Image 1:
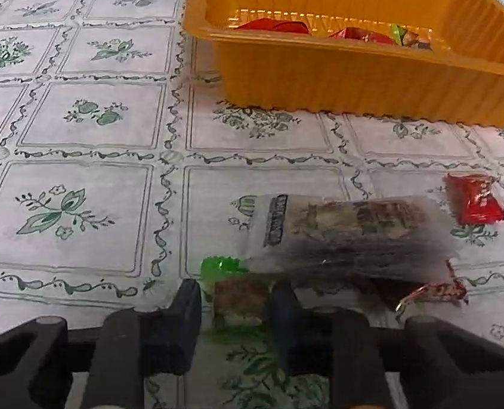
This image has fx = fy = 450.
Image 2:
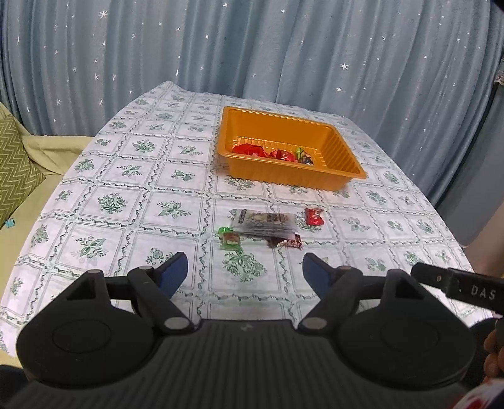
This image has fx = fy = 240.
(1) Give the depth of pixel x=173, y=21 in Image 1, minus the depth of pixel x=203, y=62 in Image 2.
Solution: -41.3 centimetres
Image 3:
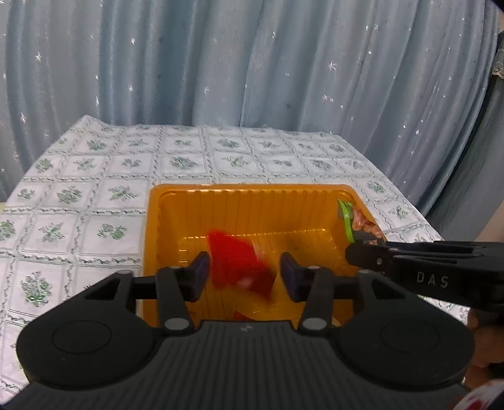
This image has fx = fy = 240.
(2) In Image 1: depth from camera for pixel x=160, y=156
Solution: 23.9 centimetres
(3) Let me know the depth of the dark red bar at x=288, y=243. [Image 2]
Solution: 31.3 centimetres
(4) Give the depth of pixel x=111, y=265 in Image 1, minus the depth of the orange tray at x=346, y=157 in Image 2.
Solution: -26.7 centimetres
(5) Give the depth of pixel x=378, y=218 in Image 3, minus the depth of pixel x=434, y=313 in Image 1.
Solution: 21.2 centimetres
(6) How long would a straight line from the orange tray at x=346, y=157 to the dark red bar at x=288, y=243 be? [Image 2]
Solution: 25.1 centimetres
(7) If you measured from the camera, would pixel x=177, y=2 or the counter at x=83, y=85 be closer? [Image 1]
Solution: the counter at x=83, y=85
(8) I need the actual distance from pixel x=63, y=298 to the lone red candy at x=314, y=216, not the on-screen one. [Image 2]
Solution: 34.4 centimetres
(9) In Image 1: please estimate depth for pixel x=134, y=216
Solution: 20.6 centimetres
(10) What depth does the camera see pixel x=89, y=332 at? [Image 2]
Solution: 4.7 centimetres
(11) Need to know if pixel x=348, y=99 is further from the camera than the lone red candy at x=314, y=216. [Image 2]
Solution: yes
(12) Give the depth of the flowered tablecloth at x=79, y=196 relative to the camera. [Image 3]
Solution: 30.7 centimetres
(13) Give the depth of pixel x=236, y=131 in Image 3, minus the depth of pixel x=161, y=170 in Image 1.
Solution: 34.8 centimetres
